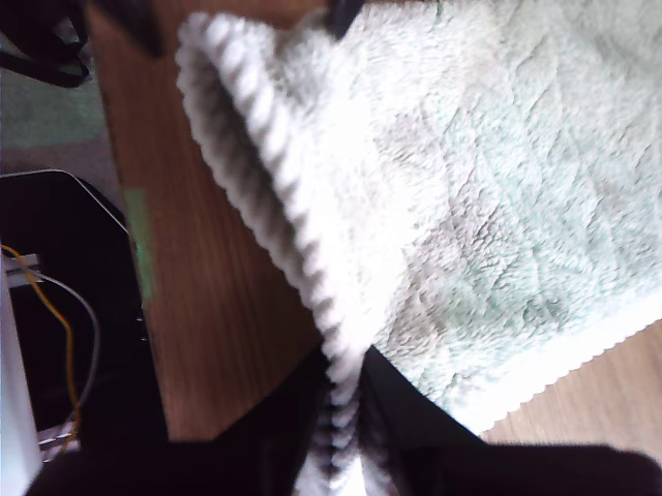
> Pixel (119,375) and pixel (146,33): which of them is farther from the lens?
Pixel (119,375).
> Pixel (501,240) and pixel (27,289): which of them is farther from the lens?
Pixel (27,289).
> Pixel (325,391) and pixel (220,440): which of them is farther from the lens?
Pixel (325,391).
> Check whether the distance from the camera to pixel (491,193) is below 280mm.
Yes.
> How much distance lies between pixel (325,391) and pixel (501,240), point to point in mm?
Roughly 88mm.
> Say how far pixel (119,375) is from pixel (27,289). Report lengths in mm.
Roughly 165mm.
